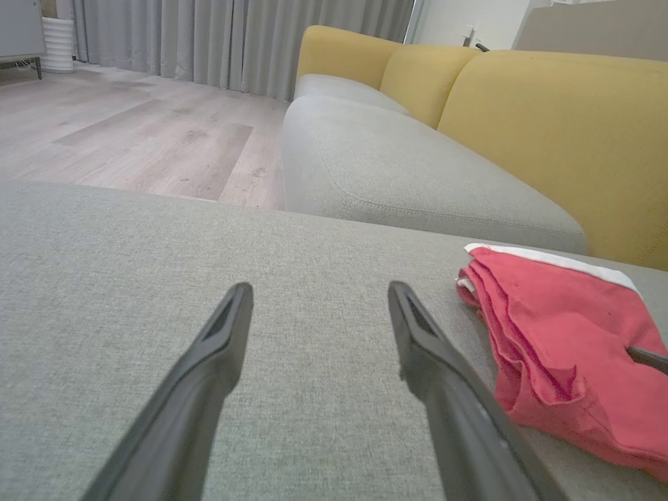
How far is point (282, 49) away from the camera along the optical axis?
3.234 meters

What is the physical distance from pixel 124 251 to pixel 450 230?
506 mm

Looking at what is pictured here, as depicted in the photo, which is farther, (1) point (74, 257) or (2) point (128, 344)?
(1) point (74, 257)

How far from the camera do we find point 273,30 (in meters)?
3.147

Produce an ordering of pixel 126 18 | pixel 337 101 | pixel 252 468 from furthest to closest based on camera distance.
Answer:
pixel 126 18 → pixel 337 101 → pixel 252 468

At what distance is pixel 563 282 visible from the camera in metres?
0.240

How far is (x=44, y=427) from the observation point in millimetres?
125

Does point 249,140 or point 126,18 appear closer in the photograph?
point 249,140

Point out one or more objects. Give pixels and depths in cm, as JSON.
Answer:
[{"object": "grey seat", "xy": [394, 168], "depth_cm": 66.3}, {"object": "garment", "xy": [561, 335], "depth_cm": 19.8}]

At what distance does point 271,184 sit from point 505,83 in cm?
91.9

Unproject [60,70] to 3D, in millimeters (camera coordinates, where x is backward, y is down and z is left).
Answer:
(-2426, -1358, 2050)

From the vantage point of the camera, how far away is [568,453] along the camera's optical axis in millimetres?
169

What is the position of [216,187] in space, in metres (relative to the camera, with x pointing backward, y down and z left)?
(-1.292, -0.242, 0.450)

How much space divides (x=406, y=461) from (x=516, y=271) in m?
0.151

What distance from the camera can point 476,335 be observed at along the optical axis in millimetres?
232

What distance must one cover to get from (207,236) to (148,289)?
0.269ft

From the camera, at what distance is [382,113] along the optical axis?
4.201ft

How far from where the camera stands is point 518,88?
3.554ft
